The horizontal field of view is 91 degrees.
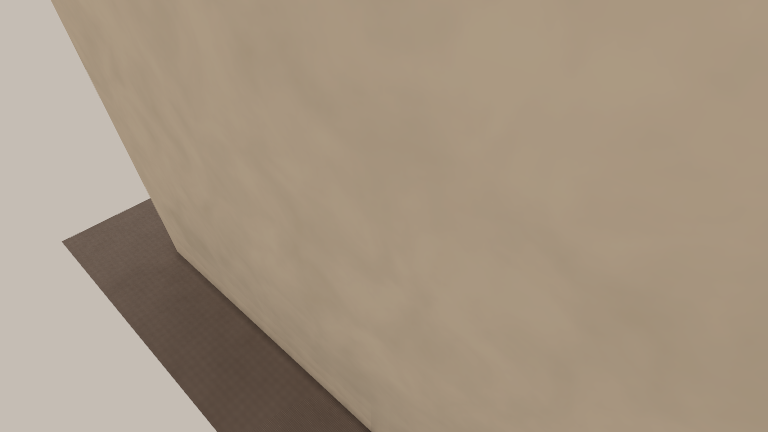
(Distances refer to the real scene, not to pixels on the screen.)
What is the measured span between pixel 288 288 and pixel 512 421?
1.093m

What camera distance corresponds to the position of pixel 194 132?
1.538 metres

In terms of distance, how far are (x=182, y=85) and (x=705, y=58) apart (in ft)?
4.839

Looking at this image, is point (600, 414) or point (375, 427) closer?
point (600, 414)

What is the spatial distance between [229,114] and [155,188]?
1531 mm

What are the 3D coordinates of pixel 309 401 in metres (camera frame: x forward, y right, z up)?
(2.251, -0.439, -1.093)

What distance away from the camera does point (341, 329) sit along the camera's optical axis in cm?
162.1

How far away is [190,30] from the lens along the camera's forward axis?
1143 mm

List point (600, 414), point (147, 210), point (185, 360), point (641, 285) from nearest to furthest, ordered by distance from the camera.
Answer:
point (641, 285) → point (600, 414) → point (185, 360) → point (147, 210)

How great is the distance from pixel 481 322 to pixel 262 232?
103.0 centimetres

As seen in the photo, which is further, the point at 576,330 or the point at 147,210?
the point at 147,210

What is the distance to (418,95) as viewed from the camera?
2.378 ft

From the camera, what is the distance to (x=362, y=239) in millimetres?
1129

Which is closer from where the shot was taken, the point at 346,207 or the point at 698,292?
the point at 698,292

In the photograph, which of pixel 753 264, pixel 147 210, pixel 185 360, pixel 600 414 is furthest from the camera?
pixel 147 210

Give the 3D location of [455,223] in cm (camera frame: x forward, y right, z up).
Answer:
(84.0, 15.7, -1.6)

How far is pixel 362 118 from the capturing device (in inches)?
33.78

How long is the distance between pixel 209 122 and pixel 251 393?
1.658m

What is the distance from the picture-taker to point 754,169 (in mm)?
460

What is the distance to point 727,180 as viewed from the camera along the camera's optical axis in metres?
0.483

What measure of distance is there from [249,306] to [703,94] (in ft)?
8.122

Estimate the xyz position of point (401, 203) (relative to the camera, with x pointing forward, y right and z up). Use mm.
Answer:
(925, 42, 30)

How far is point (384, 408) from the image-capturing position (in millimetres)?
1792
